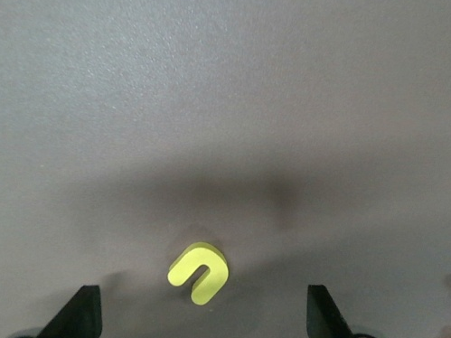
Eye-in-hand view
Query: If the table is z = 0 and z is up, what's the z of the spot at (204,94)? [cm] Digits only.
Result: 0.0
